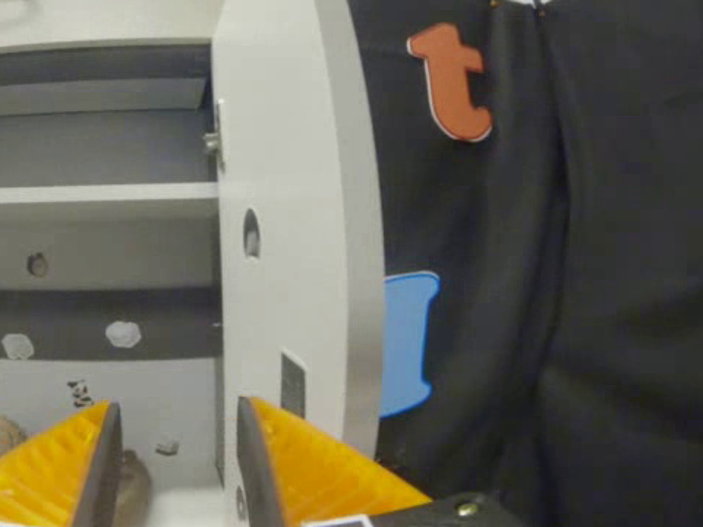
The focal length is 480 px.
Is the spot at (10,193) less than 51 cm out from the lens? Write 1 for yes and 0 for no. 1
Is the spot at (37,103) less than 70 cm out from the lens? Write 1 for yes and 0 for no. 1
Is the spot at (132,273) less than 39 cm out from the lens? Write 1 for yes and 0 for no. 0
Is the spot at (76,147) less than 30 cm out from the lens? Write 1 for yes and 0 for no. 0
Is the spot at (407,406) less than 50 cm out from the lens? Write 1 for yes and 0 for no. 0
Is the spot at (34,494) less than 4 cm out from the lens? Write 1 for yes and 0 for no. 0
